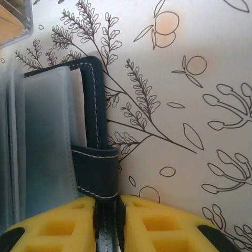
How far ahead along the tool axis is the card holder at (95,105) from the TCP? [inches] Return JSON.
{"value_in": 0.6}
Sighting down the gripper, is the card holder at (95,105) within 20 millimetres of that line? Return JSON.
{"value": false}
